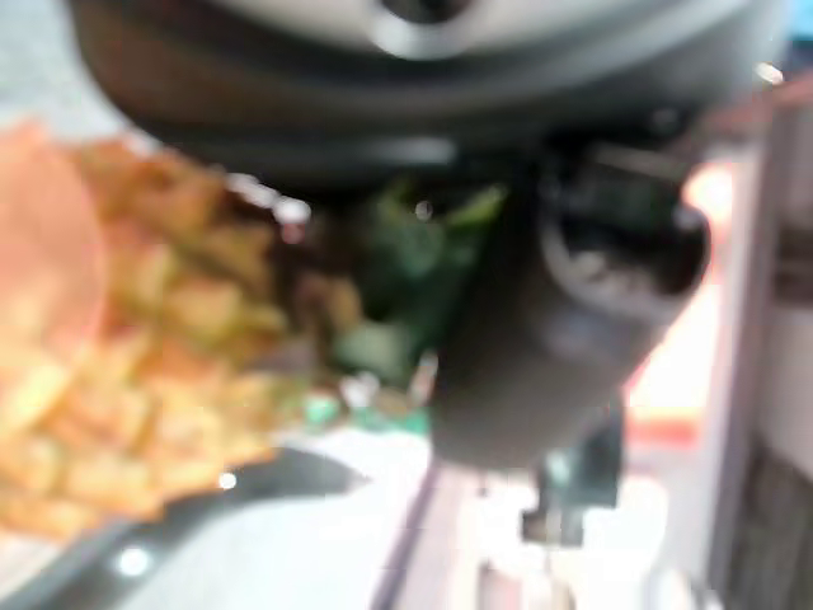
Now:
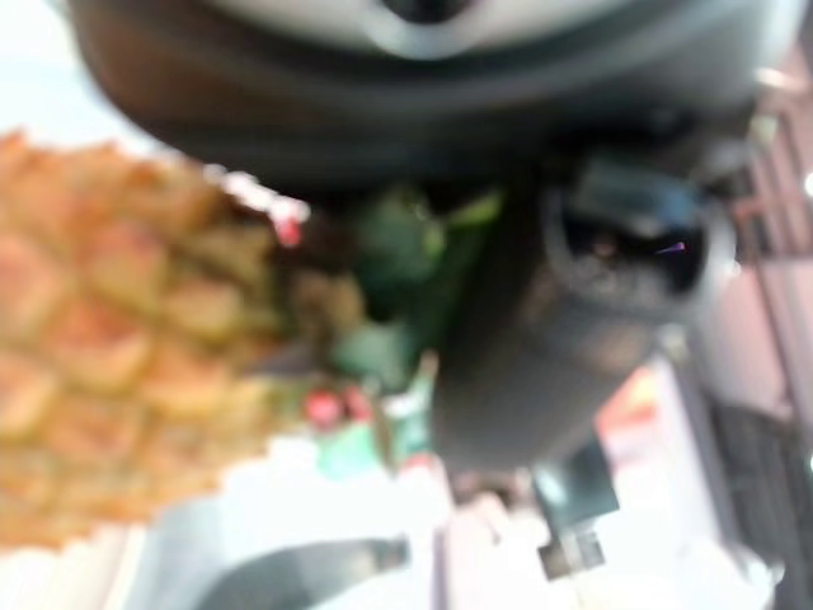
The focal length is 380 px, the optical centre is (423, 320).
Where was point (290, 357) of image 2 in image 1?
moved
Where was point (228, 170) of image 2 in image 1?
on the gripper
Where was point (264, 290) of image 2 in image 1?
moved
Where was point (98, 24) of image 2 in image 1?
on the gripper
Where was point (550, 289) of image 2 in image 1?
on the gripper
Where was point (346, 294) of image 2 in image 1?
moved
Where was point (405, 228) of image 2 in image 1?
moved
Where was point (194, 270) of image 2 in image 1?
moved
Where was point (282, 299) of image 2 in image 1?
moved
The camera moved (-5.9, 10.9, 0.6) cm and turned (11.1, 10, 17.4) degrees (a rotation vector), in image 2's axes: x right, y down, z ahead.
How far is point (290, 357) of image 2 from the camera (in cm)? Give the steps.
In image 1: it moved, so can't triangulate
Depth by eye ≈ 8.9 cm
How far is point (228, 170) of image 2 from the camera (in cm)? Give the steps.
In image 1: it moves with the camera, so can't triangulate
Depth by eye ≈ 6.2 cm
